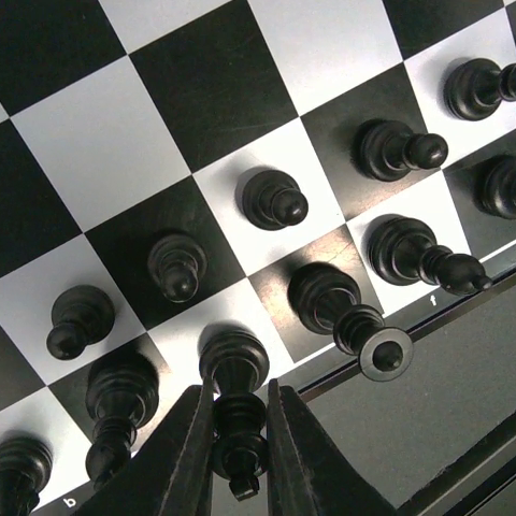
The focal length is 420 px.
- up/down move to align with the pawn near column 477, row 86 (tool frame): 6.5 cm up.
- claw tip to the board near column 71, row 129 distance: 7.7 cm.
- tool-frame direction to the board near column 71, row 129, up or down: Up.
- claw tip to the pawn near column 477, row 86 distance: 9.9 cm.
